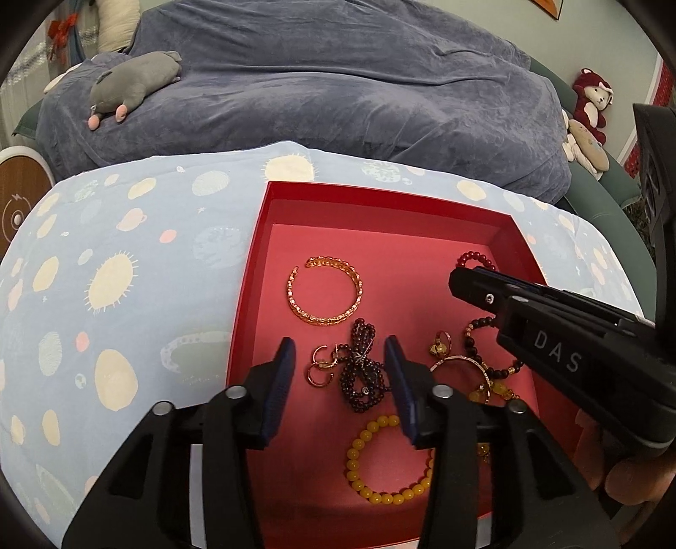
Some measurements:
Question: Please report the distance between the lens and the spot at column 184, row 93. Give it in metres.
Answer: 0.581 m or so.

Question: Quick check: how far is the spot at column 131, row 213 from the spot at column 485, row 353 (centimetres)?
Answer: About 38.4 cm.

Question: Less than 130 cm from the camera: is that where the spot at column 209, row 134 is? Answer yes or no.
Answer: yes

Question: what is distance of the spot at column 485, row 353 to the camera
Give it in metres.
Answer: About 0.185 m from the camera.

